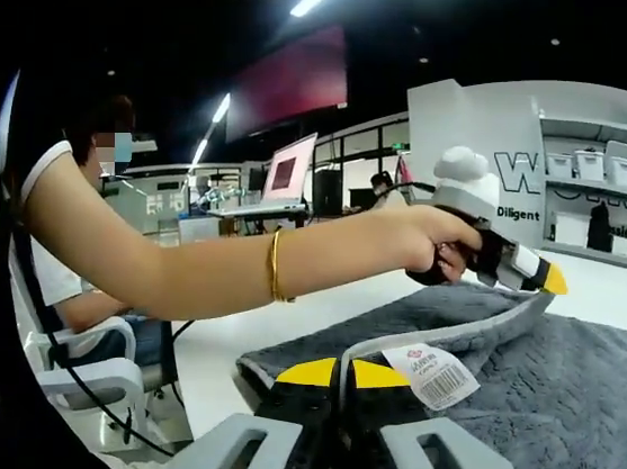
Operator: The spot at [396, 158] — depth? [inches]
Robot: Approximately 146.1 inches.
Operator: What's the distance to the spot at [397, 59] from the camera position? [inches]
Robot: Approximately 81.3 inches.
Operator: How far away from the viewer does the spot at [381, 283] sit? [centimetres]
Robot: Approximately 39.2 centimetres.
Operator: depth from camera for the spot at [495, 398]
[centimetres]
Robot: Approximately 9.3 centimetres.
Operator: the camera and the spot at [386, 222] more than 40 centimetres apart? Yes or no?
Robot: No.
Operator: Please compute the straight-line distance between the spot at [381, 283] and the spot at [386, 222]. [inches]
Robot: Approximately 9.1 inches.
